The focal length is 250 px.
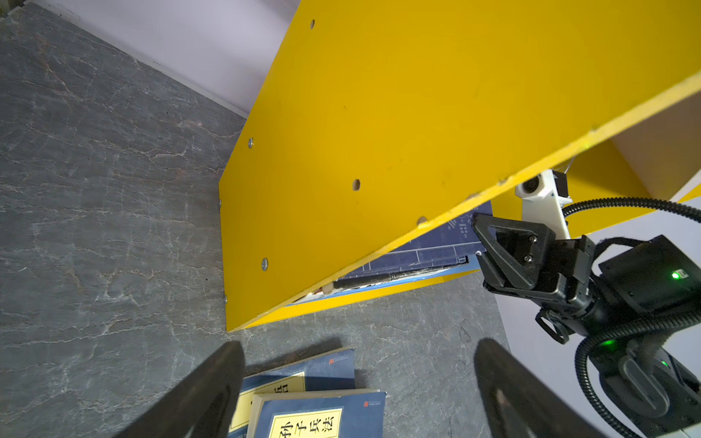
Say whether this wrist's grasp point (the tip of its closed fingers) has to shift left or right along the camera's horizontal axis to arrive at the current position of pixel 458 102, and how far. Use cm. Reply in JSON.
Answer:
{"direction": "right", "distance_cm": 4.0}

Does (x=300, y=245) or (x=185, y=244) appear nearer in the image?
(x=300, y=245)

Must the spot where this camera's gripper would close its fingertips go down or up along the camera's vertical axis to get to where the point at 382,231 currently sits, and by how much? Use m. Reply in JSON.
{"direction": "up", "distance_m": 0.044}

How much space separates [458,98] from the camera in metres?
0.093

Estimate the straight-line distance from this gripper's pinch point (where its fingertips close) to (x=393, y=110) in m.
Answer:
0.103

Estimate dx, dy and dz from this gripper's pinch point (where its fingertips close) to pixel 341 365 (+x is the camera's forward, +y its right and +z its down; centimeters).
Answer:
(25.7, -1.7, 14.9)

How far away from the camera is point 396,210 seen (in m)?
0.113

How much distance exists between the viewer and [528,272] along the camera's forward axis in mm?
238

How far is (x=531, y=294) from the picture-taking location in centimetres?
24.4

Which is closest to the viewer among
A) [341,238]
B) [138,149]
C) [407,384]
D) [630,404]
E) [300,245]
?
[341,238]

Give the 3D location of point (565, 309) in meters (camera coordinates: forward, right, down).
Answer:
(0.253, 0.217, 0.090)

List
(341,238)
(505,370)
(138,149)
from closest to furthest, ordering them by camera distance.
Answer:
(505,370)
(341,238)
(138,149)

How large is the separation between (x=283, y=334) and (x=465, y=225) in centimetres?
27.2

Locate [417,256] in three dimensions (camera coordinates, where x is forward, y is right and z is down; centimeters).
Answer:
(20.3, 5.2, 3.2)

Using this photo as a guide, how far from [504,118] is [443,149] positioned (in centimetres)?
2.2

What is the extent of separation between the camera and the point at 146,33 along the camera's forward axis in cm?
37.8

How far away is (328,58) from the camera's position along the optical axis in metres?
0.163

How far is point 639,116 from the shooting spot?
0.208ft

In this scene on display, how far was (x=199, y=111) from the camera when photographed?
1.322ft

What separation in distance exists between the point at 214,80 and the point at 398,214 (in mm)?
481

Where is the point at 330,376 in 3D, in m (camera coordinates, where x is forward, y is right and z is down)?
(0.339, -0.033, 0.208)

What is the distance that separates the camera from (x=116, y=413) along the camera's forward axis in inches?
8.77

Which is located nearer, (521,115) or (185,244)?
(521,115)

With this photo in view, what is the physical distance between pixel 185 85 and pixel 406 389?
0.611 m

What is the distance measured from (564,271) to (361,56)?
253mm

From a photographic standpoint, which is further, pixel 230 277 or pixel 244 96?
pixel 244 96

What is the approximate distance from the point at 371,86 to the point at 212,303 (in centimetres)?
30.3
